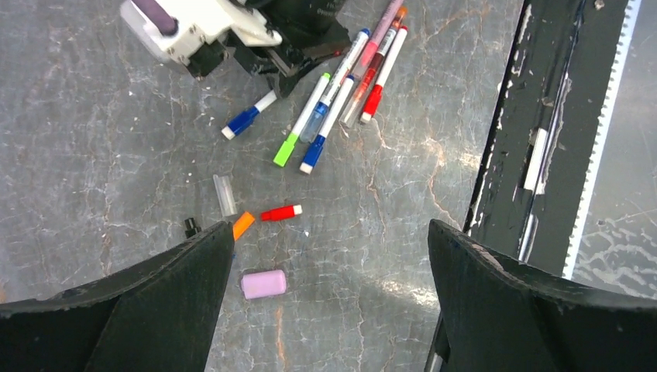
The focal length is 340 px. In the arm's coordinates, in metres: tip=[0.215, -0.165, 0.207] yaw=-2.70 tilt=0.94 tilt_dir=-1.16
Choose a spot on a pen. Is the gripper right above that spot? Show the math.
Pen: at (373, 101)
Spot straight below the gripper: (322, 215)
Offset right in the picture ≈ 0.052 m
Offset up in the picture ≈ 0.117 m
Picture right, in the arm's axes = (cos(yaw), sin(yaw)) = (cos(-2.70), sin(-2.70)) = (-0.904, -0.427)
Picture up, in the arm's axes = (-sin(yaw), cos(yaw)) = (0.427, -0.904)
Move = offset right * picture right + offset up * picture up = 0.052 * (-0.904, -0.427) + 0.117 * (0.427, -0.904) = (0.003, -0.128) m
Target = tip + move = (0.215, -0.165) + (0.003, -0.128) = (0.218, -0.293) m
Length of the move = sqrt(0.003^2 + (-0.128)^2) = 0.128 m
Lined up (within 0.02 m)? 0.128 >= 0.02, so no
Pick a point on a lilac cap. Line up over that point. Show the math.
Lilac cap: at (263, 284)
Spot straight below the gripper: (322, 215)
Offset right in the picture ≈ -0.056 m
Offset up in the picture ≈ -0.065 m
Picture right, in the arm's axes = (cos(yaw), sin(yaw)) = (cos(-2.70), sin(-2.70)) = (-0.904, -0.427)
Picture up, in the arm's axes = (-sin(yaw), cos(yaw)) = (0.427, -0.904)
Move = offset right * picture right + offset up * picture up = -0.056 * (-0.904, -0.427) + (-0.065) * (0.427, -0.904) = (0.023, 0.083) m
Target = tip + move = (0.215, -0.165) + (0.023, 0.083) = (0.238, -0.082) m
Length of the move = sqrt(0.023^2 + 0.083^2) = 0.086 m
Lined up before the move (within 0.02 m)? 0.086 >= 0.02, so no
